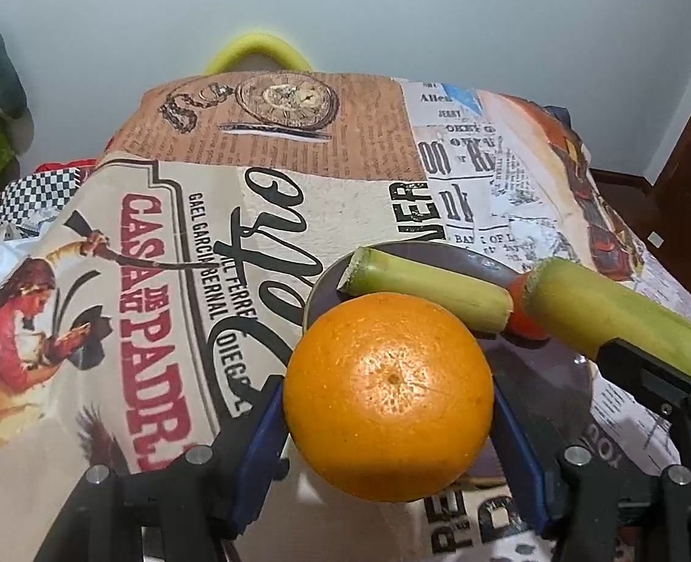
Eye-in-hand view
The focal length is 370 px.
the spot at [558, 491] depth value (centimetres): 6
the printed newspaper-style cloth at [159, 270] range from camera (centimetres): 26
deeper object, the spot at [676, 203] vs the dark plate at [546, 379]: spot at [676, 203]
